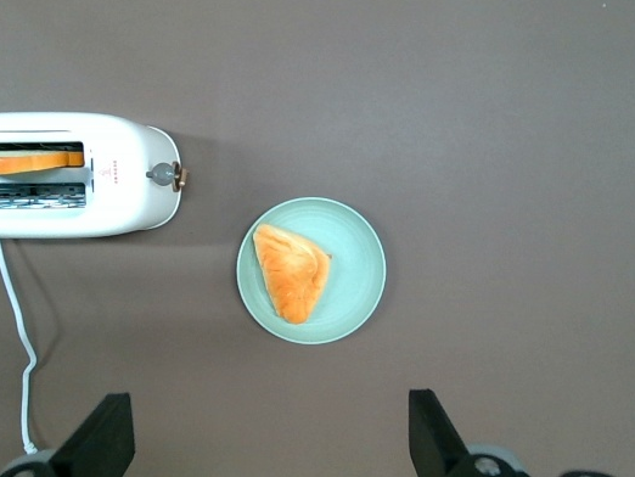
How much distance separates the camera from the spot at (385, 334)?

26.3 in, roughly.

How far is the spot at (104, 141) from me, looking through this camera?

Approximately 18.3 in.

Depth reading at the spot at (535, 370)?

The spot at (535, 370) sits about 26.9 in away.

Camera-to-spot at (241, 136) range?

It's roughly 24.8 in from the lens.

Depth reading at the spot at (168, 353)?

The camera is 25.8 in from the spot at (168, 353).

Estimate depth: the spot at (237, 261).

24.8 in.

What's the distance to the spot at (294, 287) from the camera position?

24.1 in from the camera.

